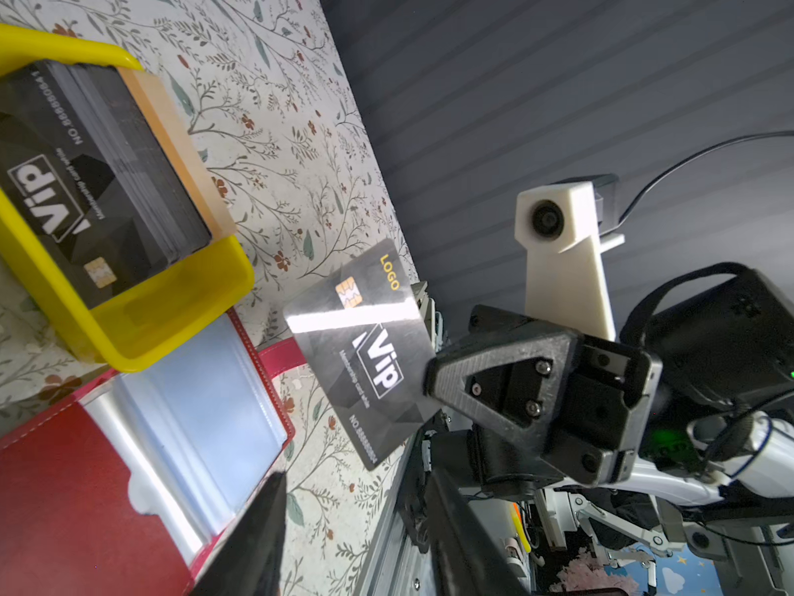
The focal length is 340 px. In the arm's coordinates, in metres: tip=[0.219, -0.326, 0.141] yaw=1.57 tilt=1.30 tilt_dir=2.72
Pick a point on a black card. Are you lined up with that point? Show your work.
Black card: at (364, 355)
Where the gripper would land if lowered straight down: (128, 514)
Error right in the image ≈ 0.024 m
Error up in the image ≈ 0.051 m
Image right, in the arm's axes = (cos(yaw), sin(yaw)) = (cos(1.57), sin(1.57)) = (0.001, 1.000)
Image up, in the arm's axes = (-sin(yaw), cos(yaw)) = (-1.000, 0.001)
Move = error right × image right + error up × image up = 0.024 × (0.001, 1.000) + 0.051 × (-1.000, 0.001) = (-0.051, 0.024) m
Target = tip + move = (0.219, -0.326) + (-0.051, 0.024) = (0.168, -0.302) m
Distance to move = √((-0.051)² + 0.024²) = 0.056 m
Lined up (within 0.02 m)? 0.056 ≥ 0.02, so no
